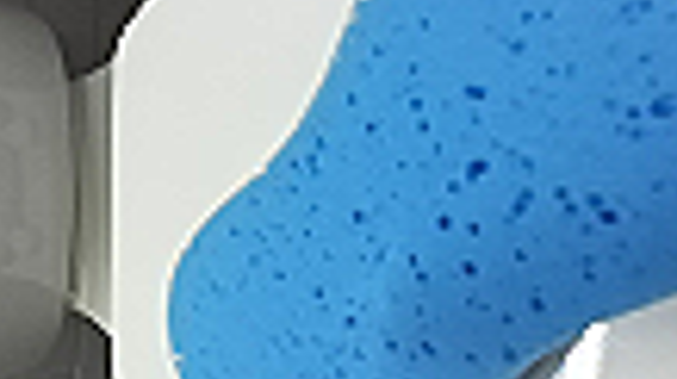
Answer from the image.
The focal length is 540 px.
camera distance: the spot at pixel (524, 90) less than the spot at pixel (363, 170)? (yes/no)
Yes.
How far away does the sponge near (506, 189) sit from the point where this was shot? A rough figure will do.
Depth: 13 centimetres.
What is the distance between the camera and the spot at pixel (295, 295)? A rough figure will do.
It's roughly 17 centimetres from the lens.
For this photo, is the spot at pixel (239, 21) or the spot at pixel (593, 189) closer to the camera?
Pretty sure it's the spot at pixel (593, 189).
Relative to the camera, is the spot at pixel (344, 257) farther off than the spot at pixel (77, 201)? (yes/no)
No.
Estimate the distance that separates the spot at pixel (239, 21) and the sponge near (506, 189). A rough figure will do.
My estimate is 23 centimetres.
Give me the direct distance from the spot at pixel (363, 170) to the spot at pixel (295, 295). A rough figure will do.
That's roughly 5 centimetres.
